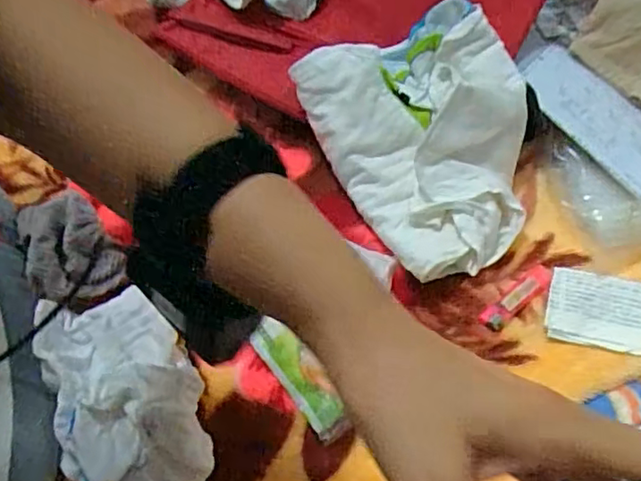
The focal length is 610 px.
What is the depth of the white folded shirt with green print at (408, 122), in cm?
57.7
